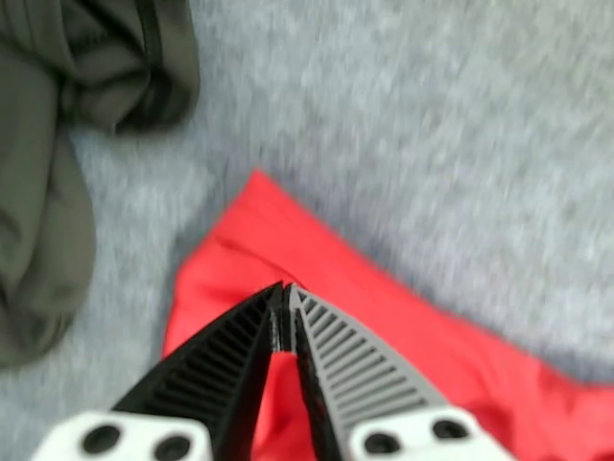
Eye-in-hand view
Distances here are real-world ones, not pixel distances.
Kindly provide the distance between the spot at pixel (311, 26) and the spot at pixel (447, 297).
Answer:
approximately 117 mm
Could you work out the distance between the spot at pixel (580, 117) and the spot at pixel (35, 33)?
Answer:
approximately 192 mm
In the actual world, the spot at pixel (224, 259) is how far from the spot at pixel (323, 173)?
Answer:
approximately 50 mm
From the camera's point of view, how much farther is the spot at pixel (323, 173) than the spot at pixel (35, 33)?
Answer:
approximately 35 mm
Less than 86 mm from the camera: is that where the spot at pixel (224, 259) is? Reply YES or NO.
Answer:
NO
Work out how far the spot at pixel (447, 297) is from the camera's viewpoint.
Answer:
approximately 177 mm
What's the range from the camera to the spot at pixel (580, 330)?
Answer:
approximately 180 mm
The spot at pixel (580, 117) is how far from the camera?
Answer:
approximately 166 mm
